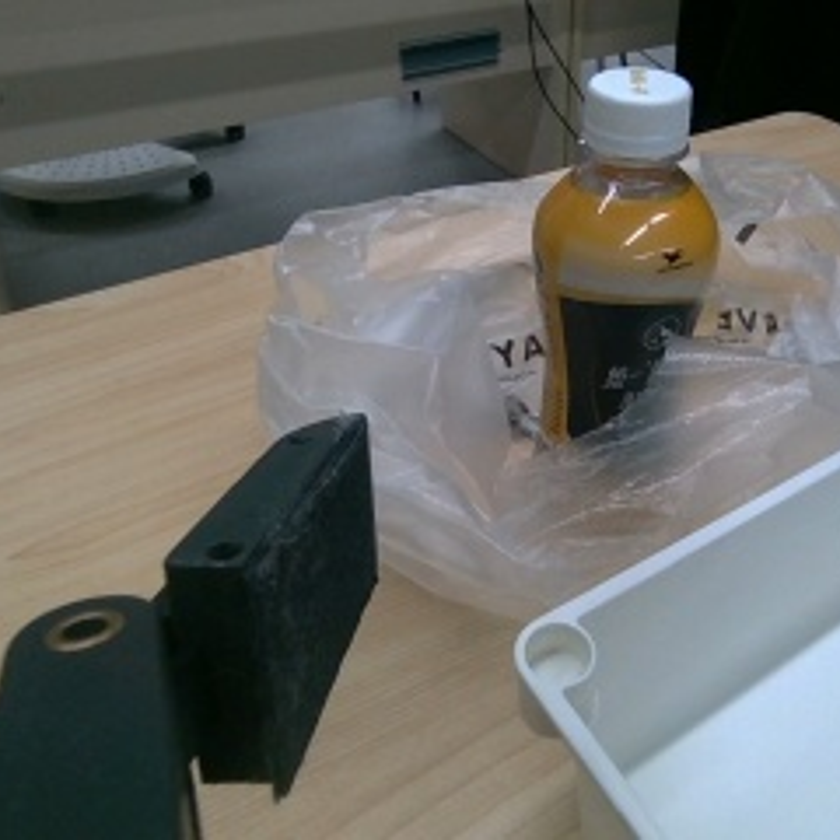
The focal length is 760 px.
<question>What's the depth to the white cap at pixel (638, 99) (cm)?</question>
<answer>20.3 centimeters</answer>
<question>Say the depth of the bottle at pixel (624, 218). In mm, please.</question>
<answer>218 millimeters</answer>
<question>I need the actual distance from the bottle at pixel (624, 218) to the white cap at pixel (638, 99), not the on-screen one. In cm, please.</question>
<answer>3.2 centimeters</answer>
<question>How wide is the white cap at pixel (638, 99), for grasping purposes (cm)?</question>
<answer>2.8 centimeters</answer>
